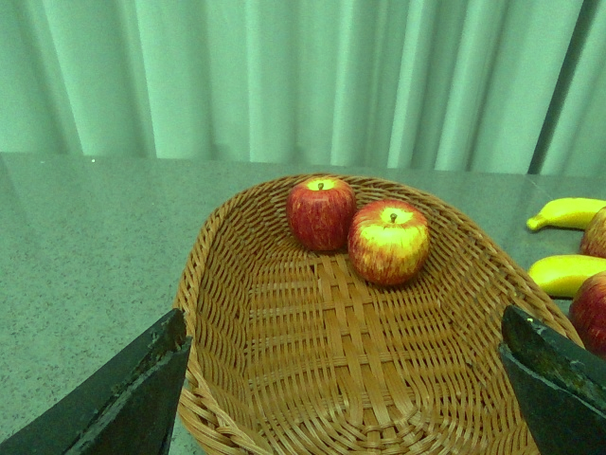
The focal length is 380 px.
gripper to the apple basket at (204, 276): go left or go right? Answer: left
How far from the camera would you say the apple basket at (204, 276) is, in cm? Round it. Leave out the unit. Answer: 27
